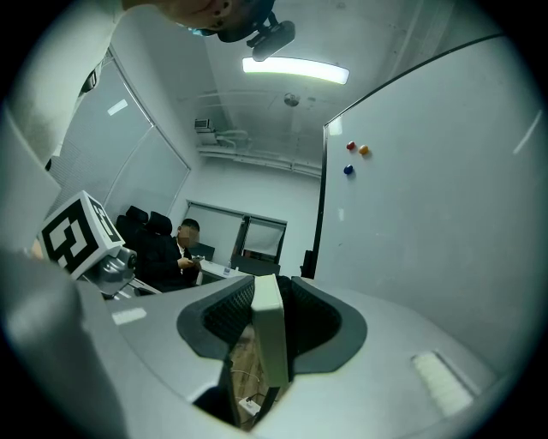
camera-to-surface at (178, 199) distance	2.20m.
distance camera to the eraser at (270, 334)	0.08m.
camera-to-surface at (250, 217) distance	2.46m.
more remote of the surface at (276, 102) and the surface at (223, 173)	The surface at (223, 173).
